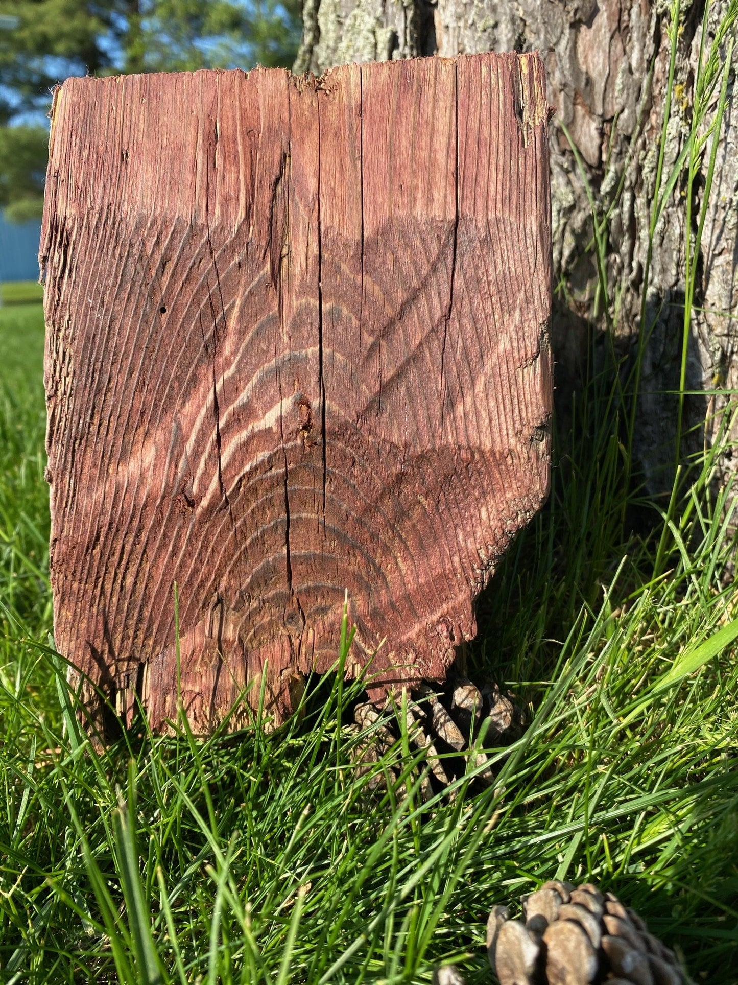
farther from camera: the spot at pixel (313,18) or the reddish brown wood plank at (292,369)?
It's the spot at pixel (313,18).
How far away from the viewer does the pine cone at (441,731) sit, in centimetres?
That's 30.4 centimeters.
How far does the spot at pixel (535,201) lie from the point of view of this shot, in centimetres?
Looks like 28.8 centimeters.
